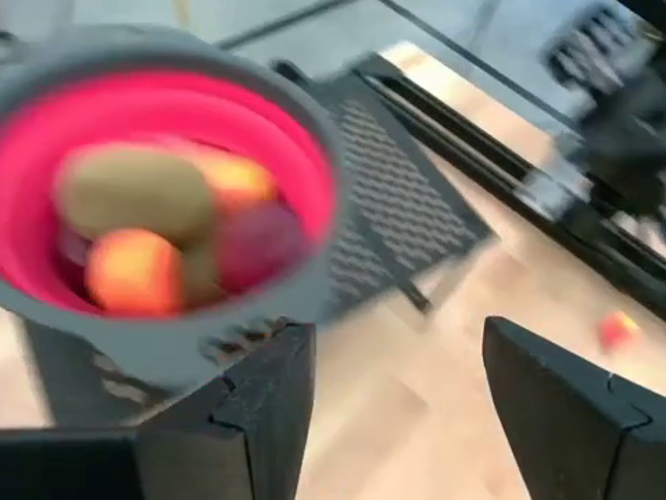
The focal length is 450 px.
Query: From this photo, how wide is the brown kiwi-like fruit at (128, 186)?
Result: Approx. 1.6 in.
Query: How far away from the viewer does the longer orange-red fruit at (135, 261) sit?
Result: Approx. 7.8 in.
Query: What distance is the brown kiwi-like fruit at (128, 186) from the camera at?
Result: Approx. 8.1 in.
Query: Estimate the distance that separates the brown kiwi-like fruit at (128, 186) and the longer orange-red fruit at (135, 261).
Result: Approx. 1.4 in.
